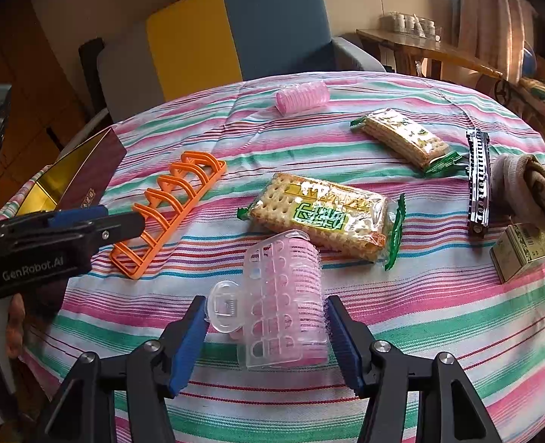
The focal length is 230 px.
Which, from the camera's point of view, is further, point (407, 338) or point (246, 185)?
point (246, 185)

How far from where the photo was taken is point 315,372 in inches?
3.82

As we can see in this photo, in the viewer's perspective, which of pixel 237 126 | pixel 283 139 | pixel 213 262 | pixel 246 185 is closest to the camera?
pixel 213 262

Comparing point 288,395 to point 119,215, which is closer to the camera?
point 288,395

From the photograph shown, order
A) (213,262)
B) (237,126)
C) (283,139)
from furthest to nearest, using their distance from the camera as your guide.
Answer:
(237,126), (283,139), (213,262)

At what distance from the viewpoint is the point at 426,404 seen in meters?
0.046

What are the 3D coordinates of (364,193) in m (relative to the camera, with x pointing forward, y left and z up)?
(0.144, -0.060, 0.019)

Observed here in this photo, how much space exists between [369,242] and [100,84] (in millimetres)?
1420

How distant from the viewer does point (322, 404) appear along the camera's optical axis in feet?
0.279

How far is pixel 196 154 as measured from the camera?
0.728ft

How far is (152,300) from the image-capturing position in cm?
14.0

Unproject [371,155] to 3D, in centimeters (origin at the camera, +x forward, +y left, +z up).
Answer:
(19.7, -9.2, 6.2)

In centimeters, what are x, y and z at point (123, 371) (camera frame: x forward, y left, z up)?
(5.5, 5.1, -5.0)

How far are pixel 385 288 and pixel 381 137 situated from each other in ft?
0.511

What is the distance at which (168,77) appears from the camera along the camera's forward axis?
0.811 meters

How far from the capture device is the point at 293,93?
252mm

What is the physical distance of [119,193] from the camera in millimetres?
240

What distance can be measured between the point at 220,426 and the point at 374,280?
0.118 m

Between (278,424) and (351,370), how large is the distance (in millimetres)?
55

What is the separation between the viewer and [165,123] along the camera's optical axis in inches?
13.52

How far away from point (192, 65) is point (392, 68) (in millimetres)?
944

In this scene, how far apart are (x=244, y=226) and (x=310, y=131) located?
138mm

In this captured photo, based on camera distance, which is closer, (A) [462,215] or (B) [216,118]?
(A) [462,215]
